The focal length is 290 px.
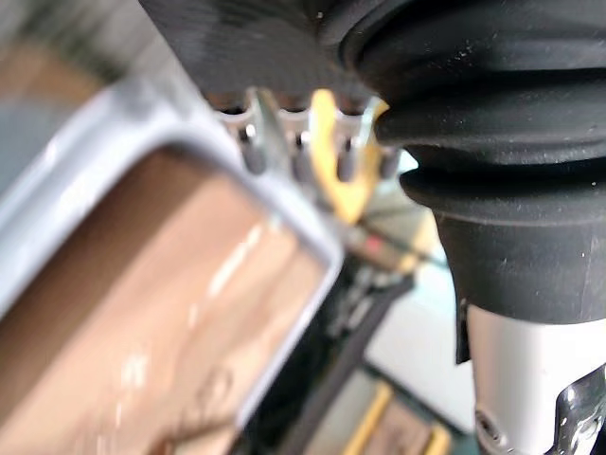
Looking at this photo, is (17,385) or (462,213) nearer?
(462,213)

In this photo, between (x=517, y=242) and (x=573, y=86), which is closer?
(x=573, y=86)

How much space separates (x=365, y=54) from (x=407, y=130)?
1.9 centimetres

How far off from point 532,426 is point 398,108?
0.12m

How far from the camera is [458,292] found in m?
0.10

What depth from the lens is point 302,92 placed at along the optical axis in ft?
0.33

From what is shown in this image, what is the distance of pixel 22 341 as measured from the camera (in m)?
0.16

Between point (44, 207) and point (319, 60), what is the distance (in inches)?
5.68

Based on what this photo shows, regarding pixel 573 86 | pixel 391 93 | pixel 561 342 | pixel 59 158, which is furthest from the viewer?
pixel 59 158

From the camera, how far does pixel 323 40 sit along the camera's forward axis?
0.07 metres

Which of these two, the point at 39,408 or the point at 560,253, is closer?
the point at 560,253

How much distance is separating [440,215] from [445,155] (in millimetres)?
17

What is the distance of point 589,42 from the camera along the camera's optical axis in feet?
0.14

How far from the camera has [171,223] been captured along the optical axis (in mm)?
172

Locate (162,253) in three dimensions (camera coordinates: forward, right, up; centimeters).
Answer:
(17.8, -9.1, -1.0)

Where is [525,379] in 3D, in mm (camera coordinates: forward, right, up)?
(98, 73, -48)

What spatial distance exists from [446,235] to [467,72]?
4.3 centimetres

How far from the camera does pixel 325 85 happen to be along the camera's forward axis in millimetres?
97

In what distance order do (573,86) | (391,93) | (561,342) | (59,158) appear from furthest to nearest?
1. (59,158)
2. (561,342)
3. (391,93)
4. (573,86)

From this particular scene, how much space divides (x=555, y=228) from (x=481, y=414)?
0.09 meters

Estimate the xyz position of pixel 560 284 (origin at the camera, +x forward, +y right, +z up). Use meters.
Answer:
(0.078, 0.068, -0.013)

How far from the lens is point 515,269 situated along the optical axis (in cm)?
8.0

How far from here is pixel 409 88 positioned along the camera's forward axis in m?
0.06
